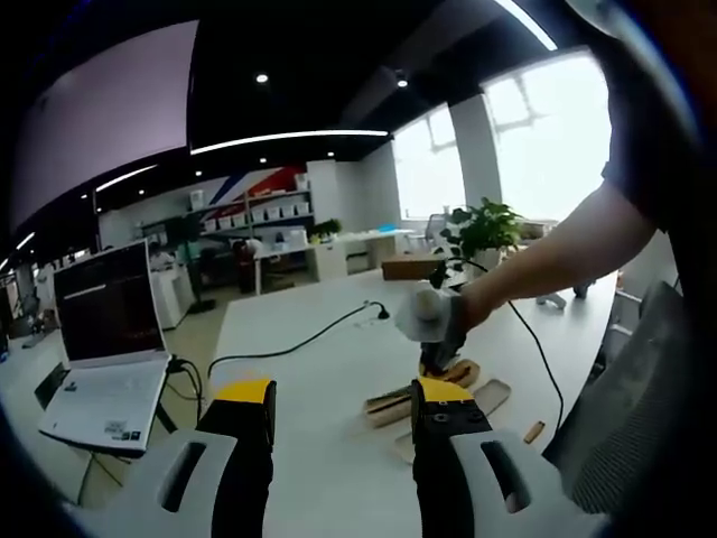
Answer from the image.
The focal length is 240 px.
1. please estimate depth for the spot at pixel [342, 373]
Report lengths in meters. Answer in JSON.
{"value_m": 0.49}
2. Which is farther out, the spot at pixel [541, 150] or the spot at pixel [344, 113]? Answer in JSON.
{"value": "spot at pixel [344, 113]"}
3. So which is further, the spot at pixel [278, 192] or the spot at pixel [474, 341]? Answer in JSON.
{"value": "spot at pixel [278, 192]"}
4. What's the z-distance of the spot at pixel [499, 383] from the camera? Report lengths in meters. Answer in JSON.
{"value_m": 0.36}
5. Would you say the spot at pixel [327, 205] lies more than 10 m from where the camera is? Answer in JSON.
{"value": false}
